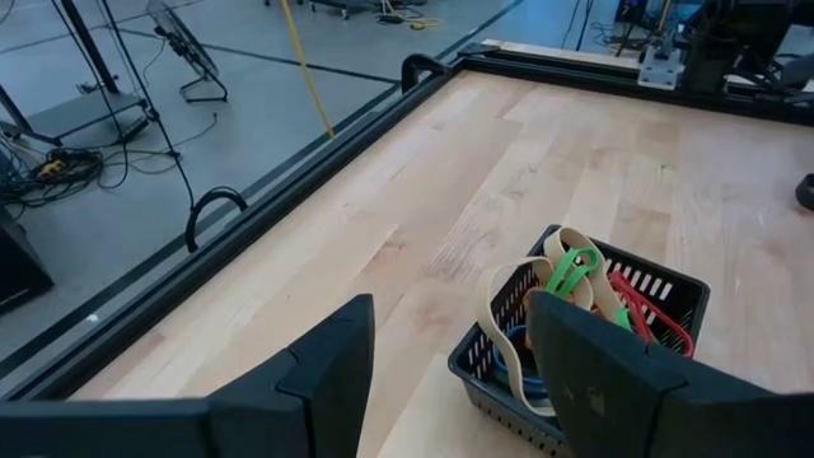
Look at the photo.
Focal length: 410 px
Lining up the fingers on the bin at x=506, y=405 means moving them 40 millimeters to the right and 102 millimeters down.
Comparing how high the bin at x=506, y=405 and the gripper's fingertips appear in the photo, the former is lower.
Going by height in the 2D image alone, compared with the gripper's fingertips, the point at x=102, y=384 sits lower.
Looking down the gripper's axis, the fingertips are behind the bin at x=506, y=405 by 74 millimeters.
